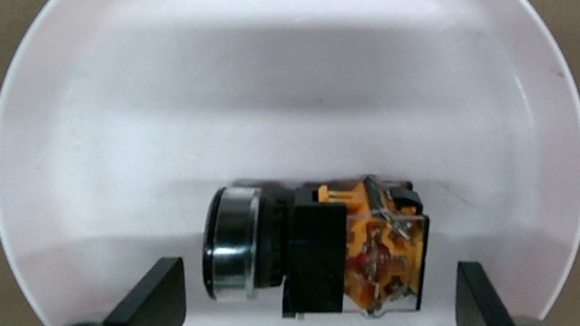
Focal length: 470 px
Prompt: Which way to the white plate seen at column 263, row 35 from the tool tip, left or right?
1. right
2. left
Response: 2

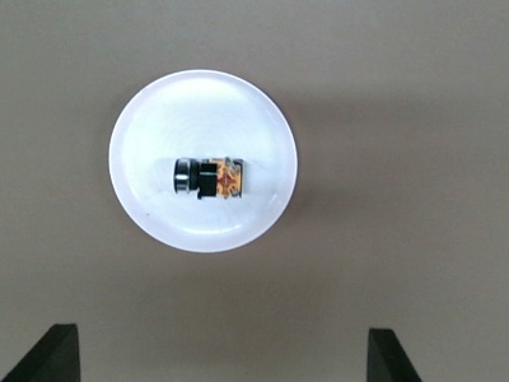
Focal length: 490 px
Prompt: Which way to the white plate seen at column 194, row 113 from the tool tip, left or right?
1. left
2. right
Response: 1

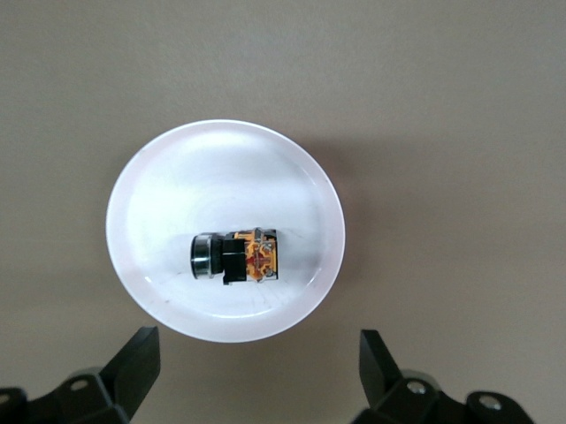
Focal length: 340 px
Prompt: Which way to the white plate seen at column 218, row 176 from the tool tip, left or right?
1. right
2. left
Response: 2

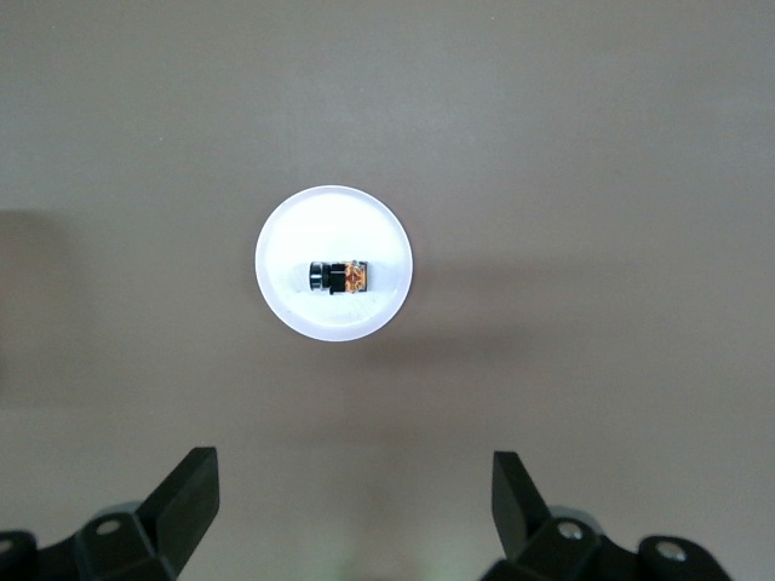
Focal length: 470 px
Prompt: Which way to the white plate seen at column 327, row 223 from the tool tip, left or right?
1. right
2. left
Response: 2

